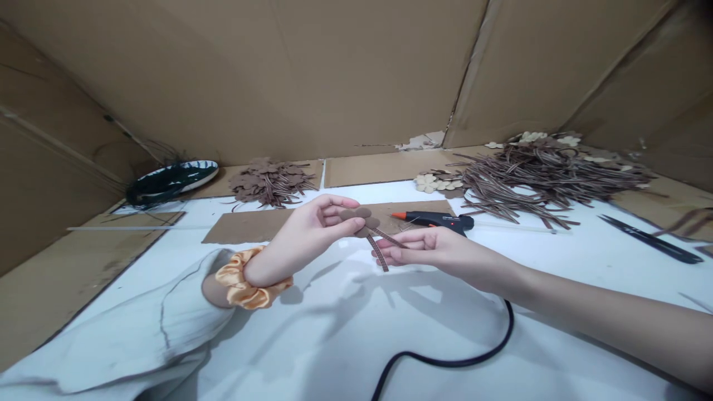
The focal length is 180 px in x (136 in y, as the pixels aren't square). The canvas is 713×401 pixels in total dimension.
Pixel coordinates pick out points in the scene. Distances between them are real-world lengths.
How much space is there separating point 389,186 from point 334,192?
0.403 ft

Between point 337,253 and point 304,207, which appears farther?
point 337,253

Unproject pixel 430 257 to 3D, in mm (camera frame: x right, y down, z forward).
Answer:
(63, 73, 167)

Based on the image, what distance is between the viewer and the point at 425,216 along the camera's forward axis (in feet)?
0.930

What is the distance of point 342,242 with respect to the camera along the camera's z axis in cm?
27.9

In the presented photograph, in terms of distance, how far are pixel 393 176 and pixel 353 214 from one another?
9.82 inches

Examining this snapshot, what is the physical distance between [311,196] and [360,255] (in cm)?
20.0

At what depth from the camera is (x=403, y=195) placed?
0.366m

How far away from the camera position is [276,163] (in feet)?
1.437

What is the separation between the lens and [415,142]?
0.567 metres

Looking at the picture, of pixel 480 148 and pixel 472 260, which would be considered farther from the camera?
pixel 480 148

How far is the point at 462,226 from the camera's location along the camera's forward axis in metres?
0.265

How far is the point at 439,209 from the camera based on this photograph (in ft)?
1.075

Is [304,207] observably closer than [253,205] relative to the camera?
Yes

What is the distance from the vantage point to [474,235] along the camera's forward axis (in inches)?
10.93

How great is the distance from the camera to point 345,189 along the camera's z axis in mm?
391

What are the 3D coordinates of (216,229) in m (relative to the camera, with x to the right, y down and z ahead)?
(-0.261, 0.073, 0.319)

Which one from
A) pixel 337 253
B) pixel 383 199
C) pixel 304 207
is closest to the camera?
pixel 304 207

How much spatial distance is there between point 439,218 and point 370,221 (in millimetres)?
136

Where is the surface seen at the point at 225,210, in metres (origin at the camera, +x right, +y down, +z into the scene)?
(-0.277, 0.032, 0.363)

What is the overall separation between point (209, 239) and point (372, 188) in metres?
0.317

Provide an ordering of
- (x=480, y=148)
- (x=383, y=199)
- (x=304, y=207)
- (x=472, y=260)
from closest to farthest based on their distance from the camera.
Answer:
(x=472, y=260)
(x=304, y=207)
(x=383, y=199)
(x=480, y=148)

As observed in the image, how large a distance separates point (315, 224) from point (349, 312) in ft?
0.471
